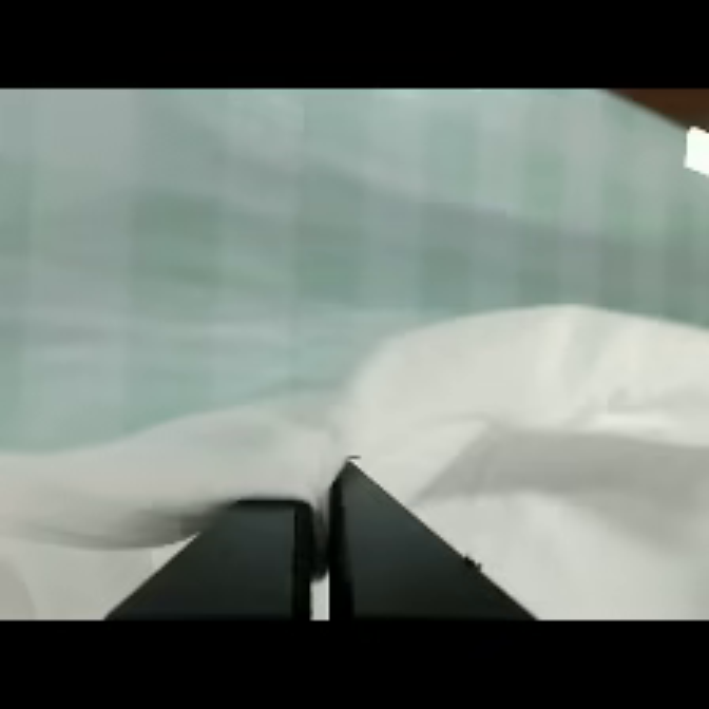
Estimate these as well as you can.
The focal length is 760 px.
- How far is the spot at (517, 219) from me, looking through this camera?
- Around 43.5 cm.
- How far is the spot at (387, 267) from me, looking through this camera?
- Around 37.8 cm.
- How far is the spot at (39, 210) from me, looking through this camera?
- Around 27.8 cm.
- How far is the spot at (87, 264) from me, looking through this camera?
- Around 28.9 cm.
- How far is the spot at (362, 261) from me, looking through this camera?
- Around 36.8 cm.
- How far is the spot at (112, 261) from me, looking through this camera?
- Around 29.5 cm.
